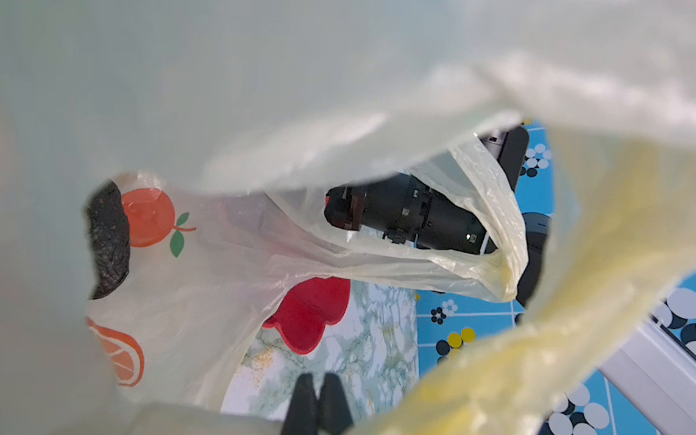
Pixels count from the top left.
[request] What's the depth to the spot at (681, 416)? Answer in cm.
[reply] Its depth is about 30.9 centimeters.
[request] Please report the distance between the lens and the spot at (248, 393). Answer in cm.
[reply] That's 40.6 centimeters.
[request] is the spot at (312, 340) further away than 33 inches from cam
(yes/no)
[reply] No.
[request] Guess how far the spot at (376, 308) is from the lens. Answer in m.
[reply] Around 0.716 meters.
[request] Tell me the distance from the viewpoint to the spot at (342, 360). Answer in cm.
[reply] It's roughly 58.8 centimeters from the lens.
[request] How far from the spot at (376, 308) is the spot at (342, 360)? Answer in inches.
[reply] My estimate is 5.7 inches.
